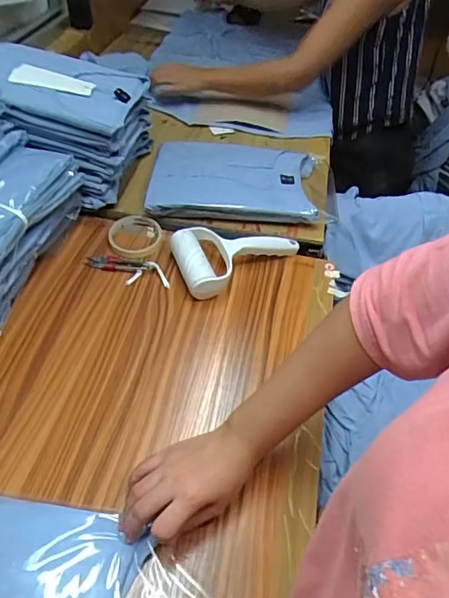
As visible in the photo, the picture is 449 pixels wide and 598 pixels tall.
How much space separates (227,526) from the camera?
46.7cm

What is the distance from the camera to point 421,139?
5.415ft

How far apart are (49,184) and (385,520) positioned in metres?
0.586

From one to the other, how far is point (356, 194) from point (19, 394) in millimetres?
762

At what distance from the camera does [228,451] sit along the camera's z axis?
17.90 inches

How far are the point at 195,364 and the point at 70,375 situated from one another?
151mm

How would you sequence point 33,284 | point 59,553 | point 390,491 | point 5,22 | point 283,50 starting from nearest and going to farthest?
1. point 390,491
2. point 59,553
3. point 33,284
4. point 5,22
5. point 283,50

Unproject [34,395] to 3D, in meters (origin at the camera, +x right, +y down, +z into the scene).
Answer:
(-0.221, 0.113, 0.550)

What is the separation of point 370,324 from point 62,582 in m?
0.341

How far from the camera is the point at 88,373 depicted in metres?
0.574

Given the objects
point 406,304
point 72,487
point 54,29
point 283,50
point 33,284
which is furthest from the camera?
point 283,50

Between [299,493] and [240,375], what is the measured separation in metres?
0.154

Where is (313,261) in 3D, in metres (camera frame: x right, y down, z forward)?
(0.140, -0.059, 0.742)

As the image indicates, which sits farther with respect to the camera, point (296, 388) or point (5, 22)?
point (5, 22)

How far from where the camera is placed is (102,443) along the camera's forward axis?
1.705 ft

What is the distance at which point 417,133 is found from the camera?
5.527 feet

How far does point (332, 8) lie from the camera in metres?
0.932

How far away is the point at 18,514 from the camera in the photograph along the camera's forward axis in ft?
1.461

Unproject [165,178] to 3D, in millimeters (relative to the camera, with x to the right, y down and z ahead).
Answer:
(-99, -202, 788)

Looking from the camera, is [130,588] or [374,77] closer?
[130,588]

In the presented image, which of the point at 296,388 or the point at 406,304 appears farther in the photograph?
the point at 296,388

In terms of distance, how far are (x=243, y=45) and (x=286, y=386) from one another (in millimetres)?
1167

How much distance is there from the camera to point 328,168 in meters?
0.912
